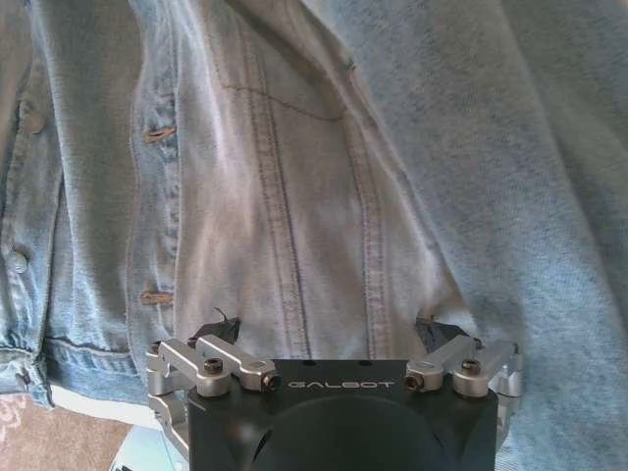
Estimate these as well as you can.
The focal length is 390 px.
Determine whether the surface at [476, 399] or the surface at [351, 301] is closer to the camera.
The surface at [476, 399]

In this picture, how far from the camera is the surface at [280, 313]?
0.196 metres

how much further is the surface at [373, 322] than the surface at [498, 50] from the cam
0.039 metres

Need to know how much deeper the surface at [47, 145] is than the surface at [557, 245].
0.149 metres

